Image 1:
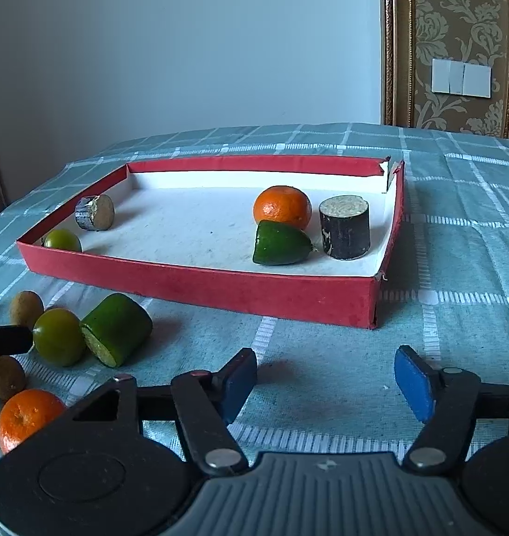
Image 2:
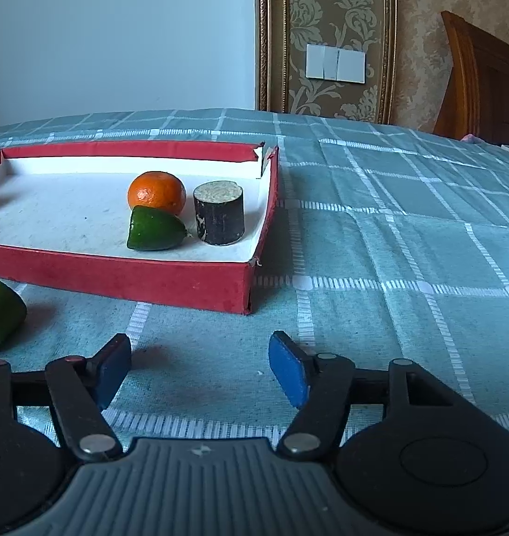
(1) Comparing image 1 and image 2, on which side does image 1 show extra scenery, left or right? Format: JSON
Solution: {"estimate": "left"}
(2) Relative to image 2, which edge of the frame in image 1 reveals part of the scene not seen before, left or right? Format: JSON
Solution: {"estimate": "left"}
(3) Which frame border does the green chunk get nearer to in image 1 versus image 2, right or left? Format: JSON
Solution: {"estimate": "right"}
